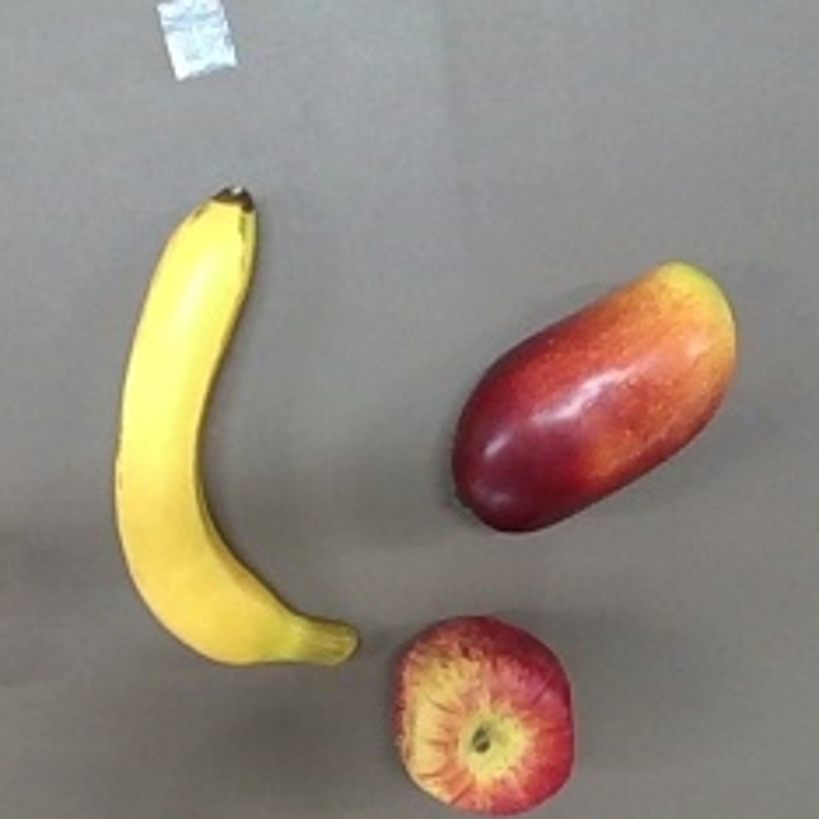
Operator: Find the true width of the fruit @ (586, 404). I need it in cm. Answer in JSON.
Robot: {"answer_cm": 6}
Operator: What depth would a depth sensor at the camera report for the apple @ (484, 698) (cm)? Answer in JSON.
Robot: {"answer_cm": 49}
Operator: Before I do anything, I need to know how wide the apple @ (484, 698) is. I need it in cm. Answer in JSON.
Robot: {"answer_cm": 7}
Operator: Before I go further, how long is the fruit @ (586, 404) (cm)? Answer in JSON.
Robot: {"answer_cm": 11}
